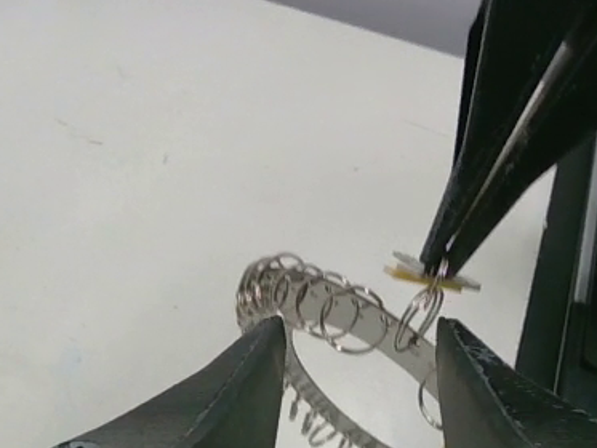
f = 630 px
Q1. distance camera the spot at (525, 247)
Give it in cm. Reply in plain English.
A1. The estimated depth of the spot at (525, 247) from the camera is 54.1 centimeters.

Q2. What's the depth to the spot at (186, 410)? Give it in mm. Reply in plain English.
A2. The estimated depth of the spot at (186, 410) from the camera is 91 millimeters.

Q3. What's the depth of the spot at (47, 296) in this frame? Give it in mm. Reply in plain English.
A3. The camera sees the spot at (47, 296) at a depth of 494 millimeters.

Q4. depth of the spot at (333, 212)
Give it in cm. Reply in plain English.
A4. Along the camera's viewing axis, the spot at (333, 212) is 56.0 centimeters out.

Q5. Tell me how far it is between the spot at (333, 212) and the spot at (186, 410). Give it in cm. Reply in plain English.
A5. The segment joining the spot at (333, 212) and the spot at (186, 410) has a length of 47.3 centimeters.

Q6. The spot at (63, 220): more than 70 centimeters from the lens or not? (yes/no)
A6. No

